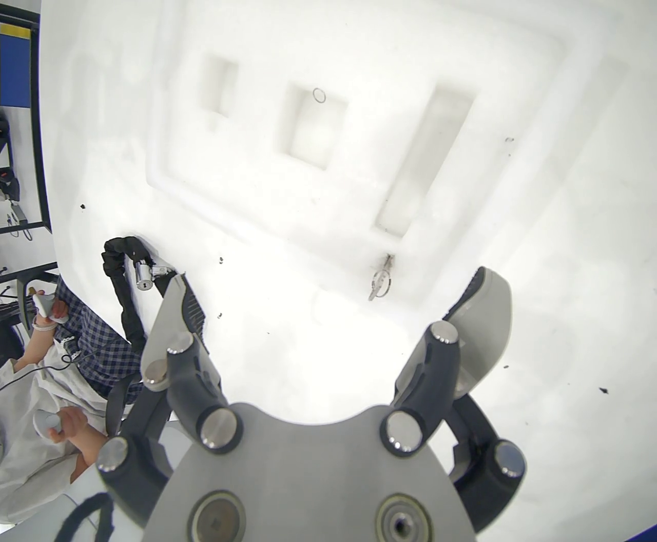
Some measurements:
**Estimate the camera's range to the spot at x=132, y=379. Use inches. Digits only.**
24.9

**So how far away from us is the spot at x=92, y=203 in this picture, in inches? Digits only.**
15.1

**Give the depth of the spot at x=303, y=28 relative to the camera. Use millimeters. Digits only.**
159

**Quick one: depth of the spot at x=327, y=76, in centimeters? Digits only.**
16.3

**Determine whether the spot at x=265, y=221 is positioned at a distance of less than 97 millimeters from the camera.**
No.

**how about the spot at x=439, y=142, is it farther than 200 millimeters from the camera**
No.

